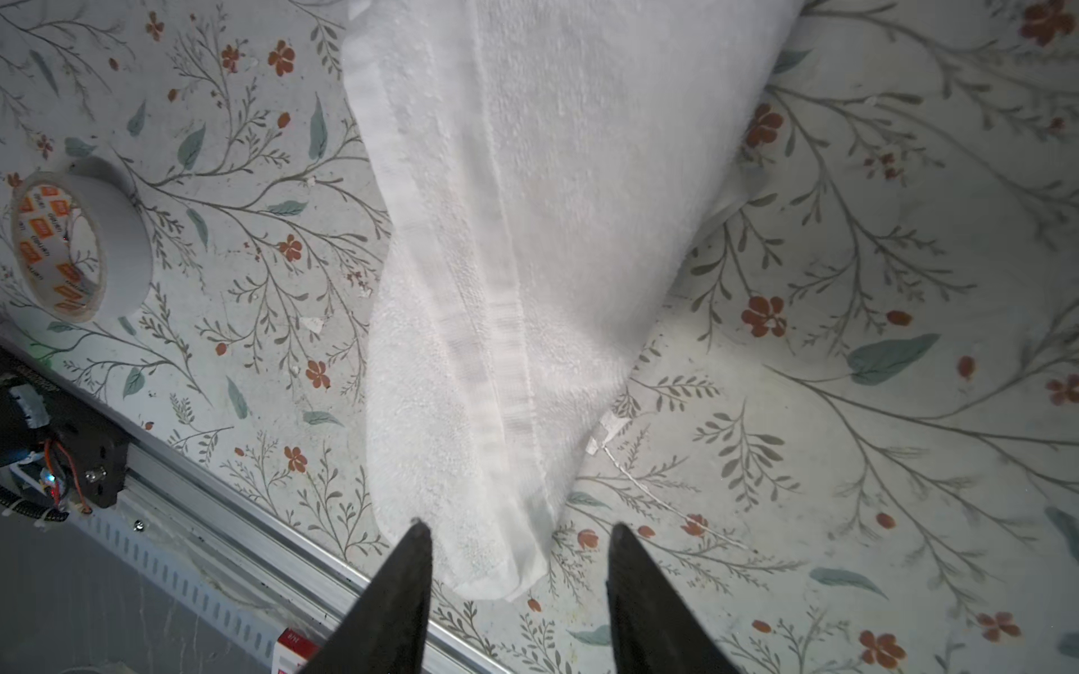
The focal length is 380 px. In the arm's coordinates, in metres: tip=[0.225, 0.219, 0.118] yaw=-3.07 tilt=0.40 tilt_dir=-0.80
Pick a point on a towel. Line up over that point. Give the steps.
Towel: pixel (552, 120)
Spot straight below the gripper: (572, 397)
Error right in the picture ≈ -0.002 m
Error up in the picture ≈ 0.109 m
Picture right, in the arm's axes = (cos(yaw), sin(yaw)) = (cos(-3.07), sin(-3.07)) = (-0.997, -0.072)
Picture up, in the arm's axes = (-sin(yaw), cos(yaw)) = (0.072, -0.997)
Move = error right × picture right + error up × picture up = -0.002 × (-0.997, -0.072) + 0.109 × (0.072, -0.997) = (0.010, -0.109) m
Target = tip + move = (0.225, 0.219) + (0.010, -0.109) = (0.235, 0.110) m
Length of the move = √(0.010² + (-0.109)²) = 0.109 m
Lined up to begin with (within 0.02 m)? 0.109 ≥ 0.02, so no
